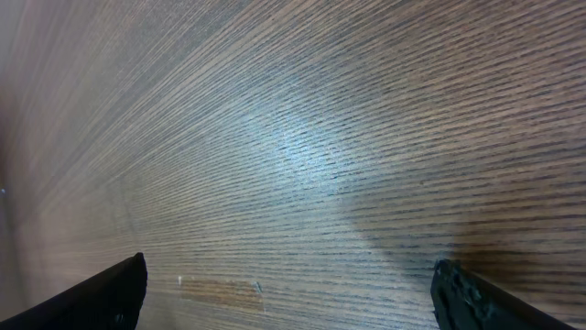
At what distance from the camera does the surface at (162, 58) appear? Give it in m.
0.202
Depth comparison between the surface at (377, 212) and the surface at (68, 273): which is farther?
surface at (68, 273)
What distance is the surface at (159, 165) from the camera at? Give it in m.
0.219
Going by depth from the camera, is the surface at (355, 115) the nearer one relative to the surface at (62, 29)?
Yes.
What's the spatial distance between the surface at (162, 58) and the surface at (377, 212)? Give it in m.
0.174
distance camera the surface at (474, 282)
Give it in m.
0.075
